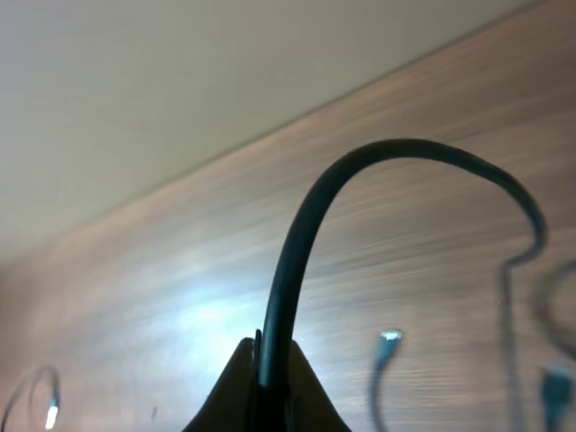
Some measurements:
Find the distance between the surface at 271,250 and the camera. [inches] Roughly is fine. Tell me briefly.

From where the picture was taken, the surface at 271,250 is about 21 inches away.

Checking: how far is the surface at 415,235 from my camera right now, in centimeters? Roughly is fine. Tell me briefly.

From where the picture was taken, the surface at 415,235 is about 44 centimeters away.

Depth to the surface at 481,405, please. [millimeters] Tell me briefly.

The surface at 481,405 is at a depth of 361 millimeters.

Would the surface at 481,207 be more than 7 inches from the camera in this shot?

Yes.

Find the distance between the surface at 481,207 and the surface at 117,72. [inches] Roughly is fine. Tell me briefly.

The distance separating the surface at 481,207 and the surface at 117,72 is roughly 17 inches.

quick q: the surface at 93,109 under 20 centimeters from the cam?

No.

